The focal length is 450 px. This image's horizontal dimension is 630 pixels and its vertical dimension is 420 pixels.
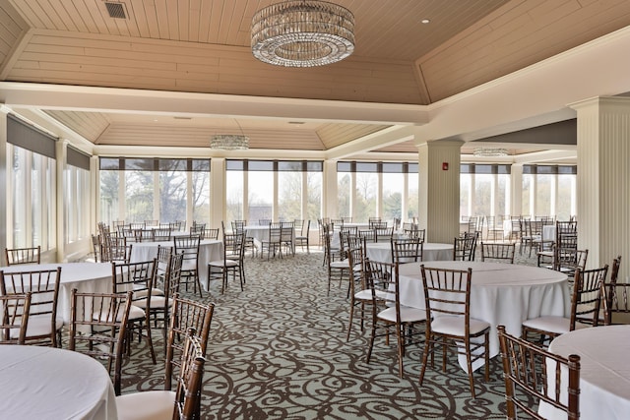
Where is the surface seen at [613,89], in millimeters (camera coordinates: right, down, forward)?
(3573, -1448, 5371)

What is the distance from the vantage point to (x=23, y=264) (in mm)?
6273

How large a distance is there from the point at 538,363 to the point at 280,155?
1228cm

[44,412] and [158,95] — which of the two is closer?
[44,412]

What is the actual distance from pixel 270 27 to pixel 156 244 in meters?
5.13

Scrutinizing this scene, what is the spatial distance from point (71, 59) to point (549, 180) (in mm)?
17323

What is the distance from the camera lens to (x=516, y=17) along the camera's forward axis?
6.00 metres

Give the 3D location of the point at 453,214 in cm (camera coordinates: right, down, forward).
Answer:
(305, 11, 991)

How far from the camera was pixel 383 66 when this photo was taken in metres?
8.27

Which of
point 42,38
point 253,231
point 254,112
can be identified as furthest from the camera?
point 253,231

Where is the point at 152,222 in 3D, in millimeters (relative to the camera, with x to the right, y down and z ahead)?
(-5288, 415, 14578)

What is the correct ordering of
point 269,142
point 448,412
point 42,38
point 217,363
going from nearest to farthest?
point 448,412 → point 217,363 → point 42,38 → point 269,142

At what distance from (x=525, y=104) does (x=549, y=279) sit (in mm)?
3507

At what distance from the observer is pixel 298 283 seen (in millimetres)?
8766

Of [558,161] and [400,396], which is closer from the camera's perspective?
[400,396]

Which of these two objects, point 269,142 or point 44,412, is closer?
point 44,412

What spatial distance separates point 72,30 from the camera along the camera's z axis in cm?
660

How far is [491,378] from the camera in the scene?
405 centimetres

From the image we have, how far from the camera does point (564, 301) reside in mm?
4227

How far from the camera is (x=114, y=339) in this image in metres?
2.83

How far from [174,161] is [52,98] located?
7.66 m

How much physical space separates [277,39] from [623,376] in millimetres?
3879

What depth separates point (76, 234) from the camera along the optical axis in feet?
40.7
